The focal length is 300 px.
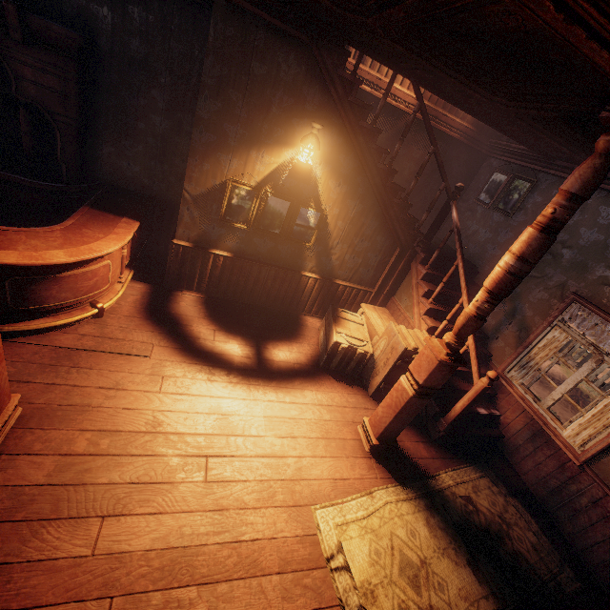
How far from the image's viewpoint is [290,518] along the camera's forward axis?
2.90m

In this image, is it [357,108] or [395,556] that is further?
[357,108]

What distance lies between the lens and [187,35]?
429 centimetres

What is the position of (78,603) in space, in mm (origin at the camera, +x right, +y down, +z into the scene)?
(-1490, 1967, 2008)

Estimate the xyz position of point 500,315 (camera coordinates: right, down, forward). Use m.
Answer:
(3.40, 0.19, 5.29)

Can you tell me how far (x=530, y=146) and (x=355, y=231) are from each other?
2.82 m

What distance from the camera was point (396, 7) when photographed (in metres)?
2.23

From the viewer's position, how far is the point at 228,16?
3338 millimetres

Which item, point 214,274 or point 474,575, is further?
point 214,274

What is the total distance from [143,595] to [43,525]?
90cm

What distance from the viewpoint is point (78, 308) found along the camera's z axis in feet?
12.5

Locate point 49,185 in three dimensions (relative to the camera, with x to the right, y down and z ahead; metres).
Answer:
(-3.67, -1.71, 4.37)

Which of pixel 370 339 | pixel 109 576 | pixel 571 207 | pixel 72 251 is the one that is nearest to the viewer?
pixel 109 576

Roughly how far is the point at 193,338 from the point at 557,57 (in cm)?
448

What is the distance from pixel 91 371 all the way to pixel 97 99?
3995 mm

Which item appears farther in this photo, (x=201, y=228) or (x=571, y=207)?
(x=201, y=228)

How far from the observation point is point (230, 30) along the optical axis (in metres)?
3.41

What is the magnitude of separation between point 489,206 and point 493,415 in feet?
12.6

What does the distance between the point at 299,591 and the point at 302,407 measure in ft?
6.04

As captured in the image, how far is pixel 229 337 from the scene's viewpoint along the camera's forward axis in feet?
15.1

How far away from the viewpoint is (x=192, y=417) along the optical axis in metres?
3.35

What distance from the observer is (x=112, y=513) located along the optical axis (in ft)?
8.03

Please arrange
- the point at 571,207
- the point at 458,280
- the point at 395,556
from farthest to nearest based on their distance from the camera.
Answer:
the point at 458,280
the point at 395,556
the point at 571,207
